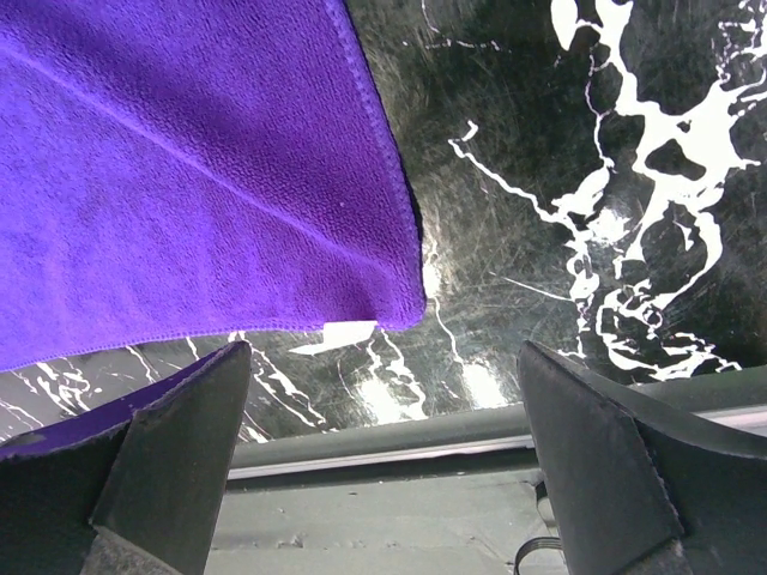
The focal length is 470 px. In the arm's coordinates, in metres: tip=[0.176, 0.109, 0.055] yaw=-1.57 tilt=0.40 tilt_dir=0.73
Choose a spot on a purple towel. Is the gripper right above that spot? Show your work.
Purple towel: pixel (254, 161)
Spot straight below the gripper: (410, 292)
Error right in the picture ≈ -0.055 m
Error up in the picture ≈ 0.048 m
Picture right, in the arm's axes = (cos(yaw), sin(yaw)) = (cos(-1.57), sin(-1.57)) = (0.001, -1.000)
Picture up, in the arm's axes = (-sin(yaw), cos(yaw)) = (1.000, 0.001)
Move = error right × picture right + error up × picture up = -0.055 × (0.001, -1.000) + 0.048 × (1.000, 0.001) = (0.048, 0.055) m
Goal = tip + move = (0.176, 0.109) + (0.048, 0.055) = (0.224, 0.164) m
Distance to move = √(0.048² + 0.055²) = 0.073 m
Lined up (within 0.02 m)? 0.073 ≥ 0.02, so no
